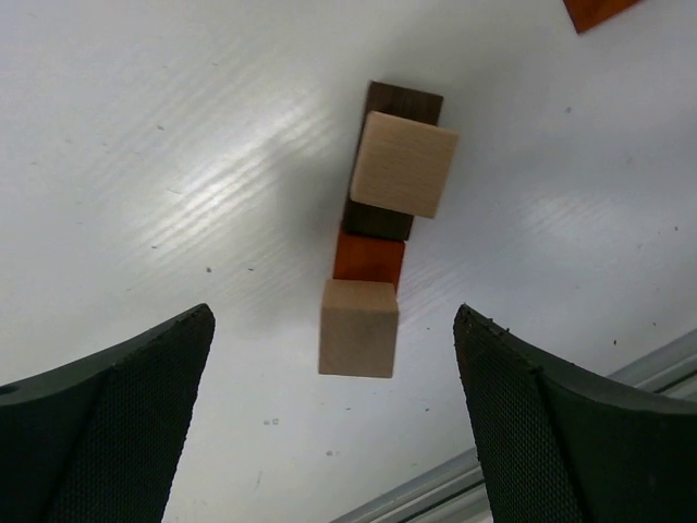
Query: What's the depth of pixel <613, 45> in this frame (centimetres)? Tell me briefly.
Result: Its depth is about 18.3 cm.
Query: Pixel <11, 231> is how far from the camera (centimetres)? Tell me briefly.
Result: The camera is 21.2 cm from pixel <11, 231>.
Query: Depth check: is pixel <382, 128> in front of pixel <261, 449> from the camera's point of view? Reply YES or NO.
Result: YES
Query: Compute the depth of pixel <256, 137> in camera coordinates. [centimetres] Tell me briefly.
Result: The camera is 19.7 cm from pixel <256, 137>.
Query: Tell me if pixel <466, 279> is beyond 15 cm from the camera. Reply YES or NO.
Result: YES
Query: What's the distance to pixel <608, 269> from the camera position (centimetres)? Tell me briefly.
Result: About 21.6 cm.
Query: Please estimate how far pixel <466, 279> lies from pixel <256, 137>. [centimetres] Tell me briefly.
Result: I'd say 12.4 cm.
